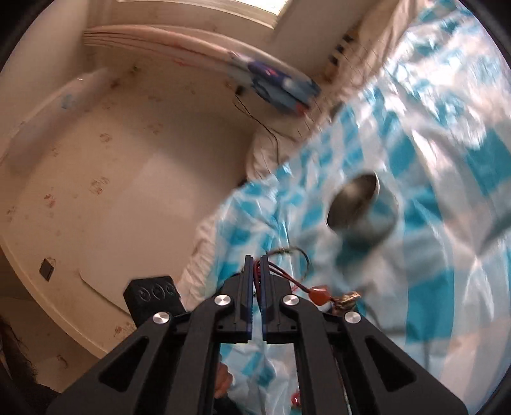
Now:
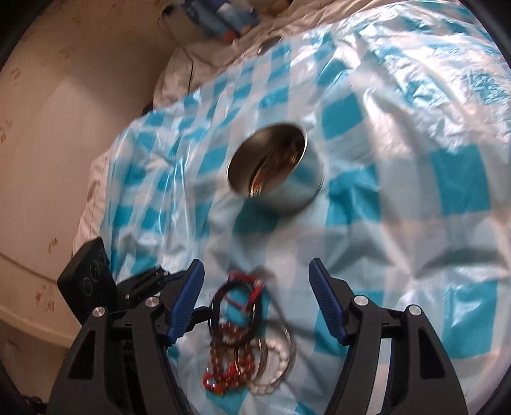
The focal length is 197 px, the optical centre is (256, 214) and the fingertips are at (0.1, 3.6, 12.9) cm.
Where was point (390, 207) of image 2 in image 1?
[447, 209]
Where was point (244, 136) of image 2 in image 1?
[335, 192]
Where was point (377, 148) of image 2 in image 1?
[429, 168]
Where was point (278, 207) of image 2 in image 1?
[367, 237]
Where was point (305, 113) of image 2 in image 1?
[377, 163]
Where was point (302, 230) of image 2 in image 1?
[387, 249]
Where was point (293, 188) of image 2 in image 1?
[376, 219]
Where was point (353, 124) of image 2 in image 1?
[410, 158]
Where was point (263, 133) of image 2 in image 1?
[349, 188]
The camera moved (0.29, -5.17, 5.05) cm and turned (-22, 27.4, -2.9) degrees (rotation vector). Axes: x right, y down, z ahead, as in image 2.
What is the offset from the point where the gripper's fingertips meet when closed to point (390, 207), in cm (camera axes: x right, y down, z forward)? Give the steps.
In image 1: (447, 209)
Lens distortion: too large to triangulate
Estimated depth ≈ 13.0 cm
Right of the camera ≈ 10.6 cm
Down from the camera ≈ -0.5 cm
Offset = (right, down, depth) − fingertips = (10.6, -0.5, 13.0) − (0.1, 3.6, 12.9) = (10.5, -4.1, 0.1) cm
Would closing now pinch that exact spot? no
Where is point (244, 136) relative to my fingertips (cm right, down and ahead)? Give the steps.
In image 1: (335, 192)
Lens distortion: too large to triangulate
Estimated depth ≈ 30.1 cm
Right of the camera ≈ -2.0 cm
Down from the camera ≈ -12.7 cm
Offset = (right, down, depth) − fingertips = (-2.0, -12.7, 30.1) − (0.1, 3.6, 12.9) = (-2.1, -16.3, 17.2) cm
Would closing now pinch that exact spot? no
